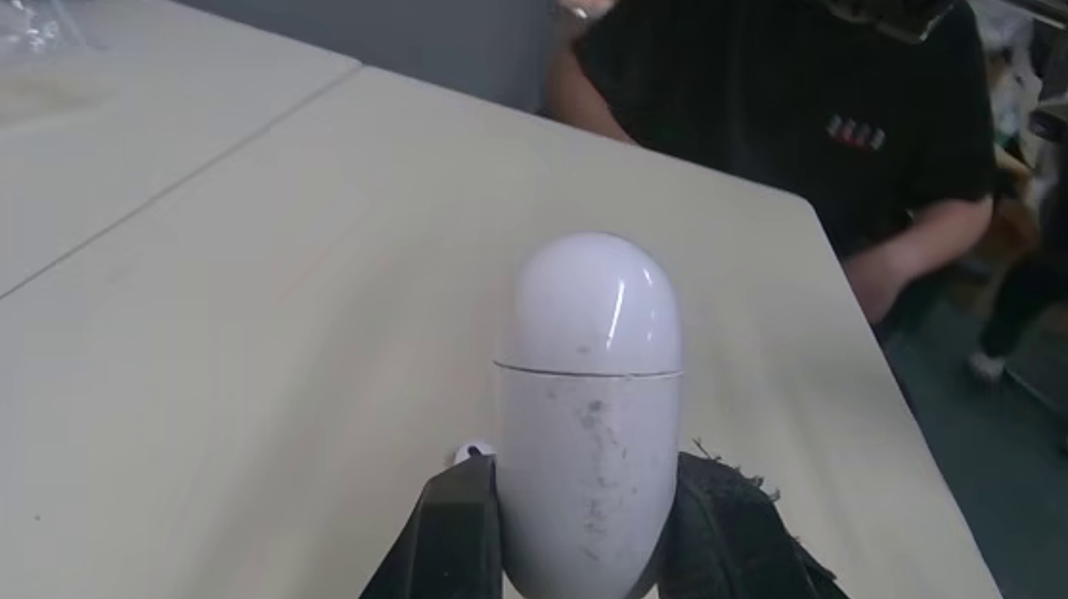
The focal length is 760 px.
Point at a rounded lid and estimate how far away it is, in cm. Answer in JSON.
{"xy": [596, 297], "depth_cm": 7.6}
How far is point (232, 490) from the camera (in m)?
0.228
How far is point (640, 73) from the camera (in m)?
0.892
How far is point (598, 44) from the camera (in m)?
0.901
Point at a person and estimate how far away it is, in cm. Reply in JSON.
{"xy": [802, 106], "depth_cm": 84.9}
